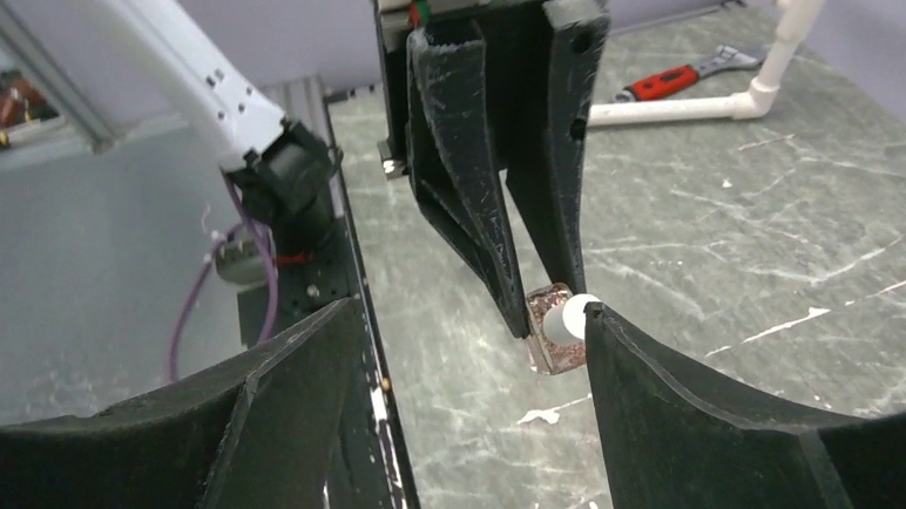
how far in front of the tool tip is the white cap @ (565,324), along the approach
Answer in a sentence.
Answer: The forward distance from the fingertips along the gripper's pointing direction to the white cap @ (565,324) is 0.010 m.
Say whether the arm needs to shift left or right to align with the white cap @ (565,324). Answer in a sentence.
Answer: Aligning the TCP with the white cap @ (565,324) requires a shift to the right.
